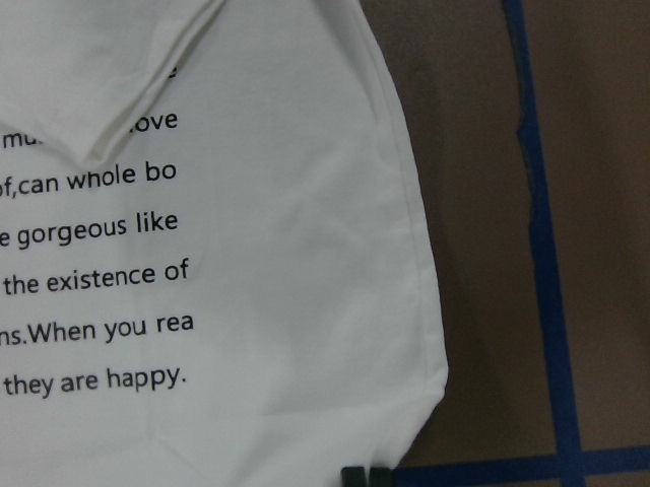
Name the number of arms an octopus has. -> Eight arms
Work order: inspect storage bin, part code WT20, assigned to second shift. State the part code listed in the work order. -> WT20
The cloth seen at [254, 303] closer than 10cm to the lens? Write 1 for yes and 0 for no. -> 0
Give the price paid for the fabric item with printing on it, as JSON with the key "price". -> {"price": "can't tell from the photo"}
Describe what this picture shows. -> A white piece of fabric printed with lines of black English text lies partly folded on a brown surface marked with blue tape, with dark gripper tips at the bottom edge.
